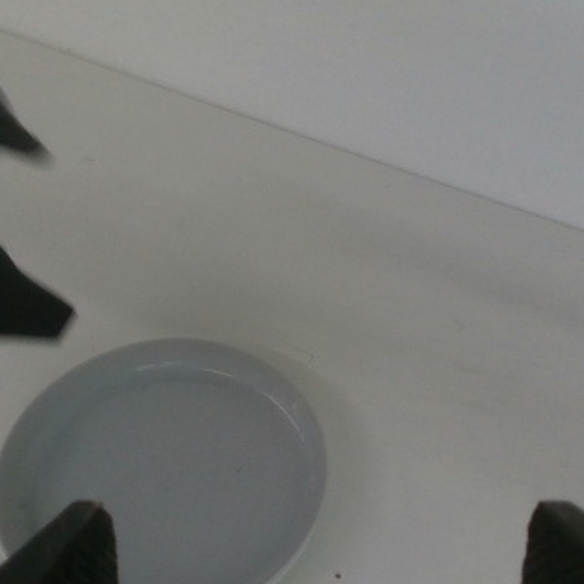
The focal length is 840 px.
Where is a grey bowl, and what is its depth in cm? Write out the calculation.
Pixel: (173, 434)
Endpoints: (41, 395), (292, 560)
Span in the image = √((292 - 41)² + (560 - 395)²) = 300 px
Physical span ≈ 18.5 cm
Distance = focal length × physical span / span in the image = 840 × 18.5 / 300 = 51.8 cm
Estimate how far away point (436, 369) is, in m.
0.556
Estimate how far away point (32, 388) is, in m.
0.548
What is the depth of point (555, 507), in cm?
11.2
